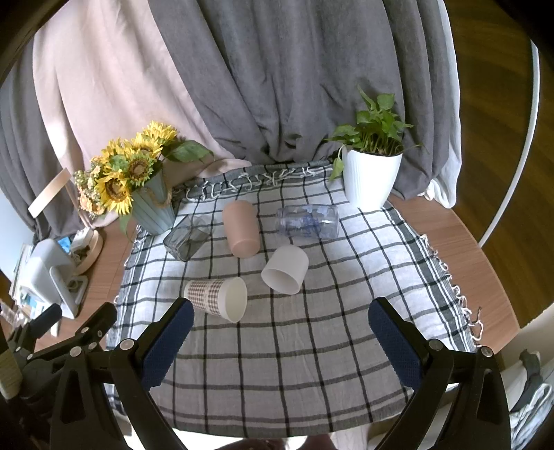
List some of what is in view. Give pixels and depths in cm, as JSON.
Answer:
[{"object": "sunflower vase", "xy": [151, 208], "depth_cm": 44.8}, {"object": "checked paper cup", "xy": [216, 300], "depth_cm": 30.1}, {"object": "potted plant", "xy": [371, 180], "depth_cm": 41.6}]

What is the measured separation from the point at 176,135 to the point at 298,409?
2.090 ft

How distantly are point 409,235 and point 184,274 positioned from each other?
495 millimetres

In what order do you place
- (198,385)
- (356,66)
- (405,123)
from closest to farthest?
(198,385)
(356,66)
(405,123)

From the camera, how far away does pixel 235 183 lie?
58.6 centimetres

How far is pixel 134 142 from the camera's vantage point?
366 mm

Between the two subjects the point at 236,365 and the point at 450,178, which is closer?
the point at 236,365

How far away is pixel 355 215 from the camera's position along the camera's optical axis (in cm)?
47.6

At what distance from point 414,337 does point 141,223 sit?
0.581 meters

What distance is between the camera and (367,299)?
334mm

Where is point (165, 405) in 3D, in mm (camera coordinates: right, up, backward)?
(-187, -274, -230)

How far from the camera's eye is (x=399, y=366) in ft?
0.222

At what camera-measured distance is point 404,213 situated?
0.473 metres

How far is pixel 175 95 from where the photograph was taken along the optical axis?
0.425 metres

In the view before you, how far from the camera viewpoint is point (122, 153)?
33.5 cm

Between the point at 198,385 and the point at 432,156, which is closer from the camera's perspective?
the point at 198,385

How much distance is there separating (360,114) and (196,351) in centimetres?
51.0

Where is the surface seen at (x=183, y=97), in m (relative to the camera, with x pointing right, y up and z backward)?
(-0.265, 0.389, -0.452)
